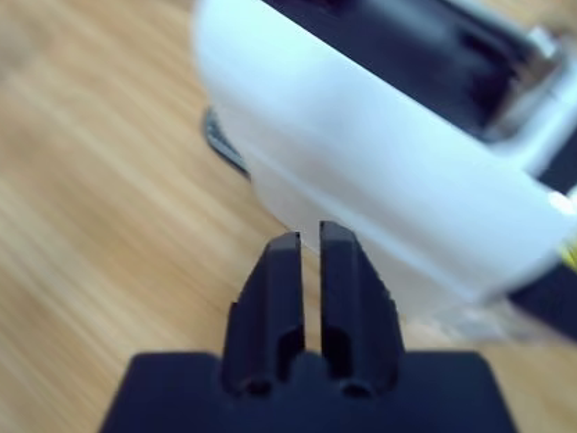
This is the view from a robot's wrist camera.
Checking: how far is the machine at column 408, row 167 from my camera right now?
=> About 174 mm.
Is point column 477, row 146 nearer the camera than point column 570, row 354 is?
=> Yes.
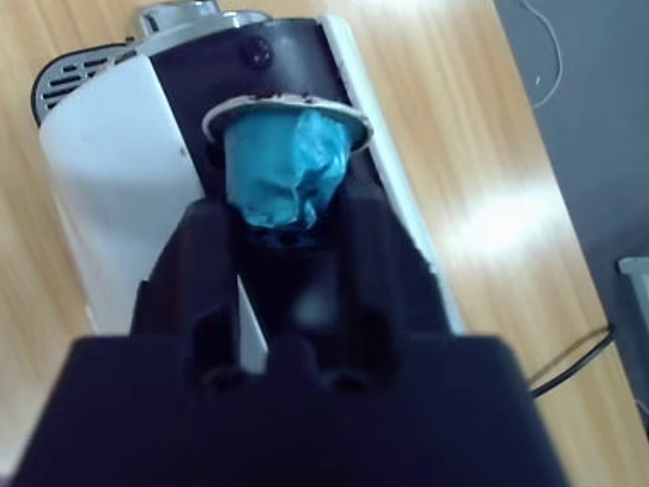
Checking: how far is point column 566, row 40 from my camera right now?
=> About 1678 mm.
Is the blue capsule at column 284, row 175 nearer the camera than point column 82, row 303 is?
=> Yes.
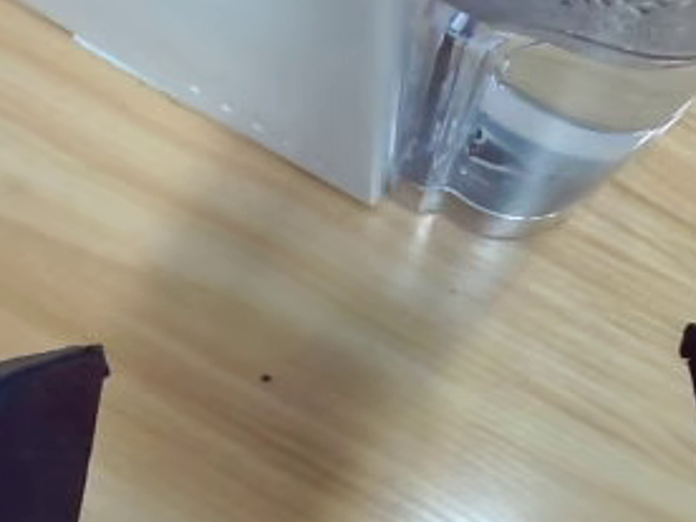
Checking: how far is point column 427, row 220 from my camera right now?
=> About 281 mm.
